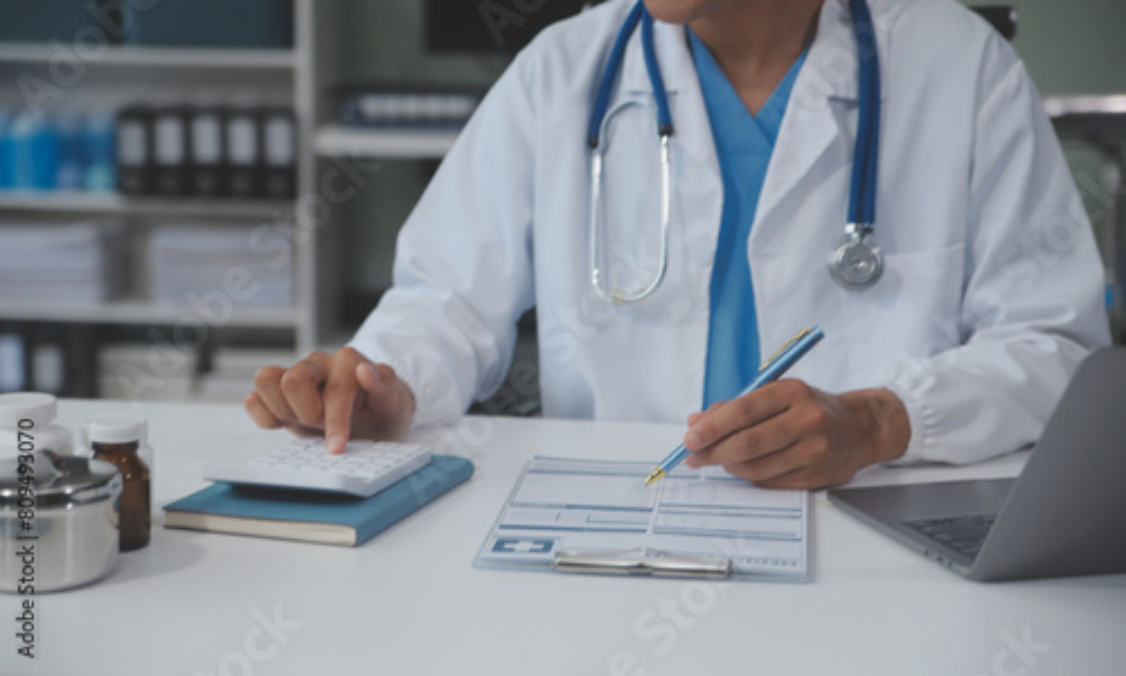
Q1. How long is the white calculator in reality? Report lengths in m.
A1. That's around 0.16 metres.

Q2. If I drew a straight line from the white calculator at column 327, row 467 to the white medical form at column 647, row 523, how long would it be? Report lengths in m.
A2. 0.23 metres

